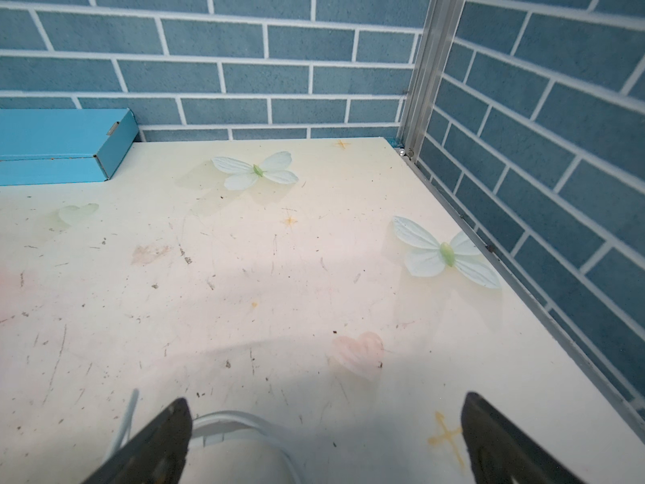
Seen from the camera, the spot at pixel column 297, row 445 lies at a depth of 5.8 inches.
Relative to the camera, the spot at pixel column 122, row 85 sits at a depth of 14.3 inches.
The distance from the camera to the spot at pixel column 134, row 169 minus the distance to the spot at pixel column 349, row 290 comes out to 3.9 inches.
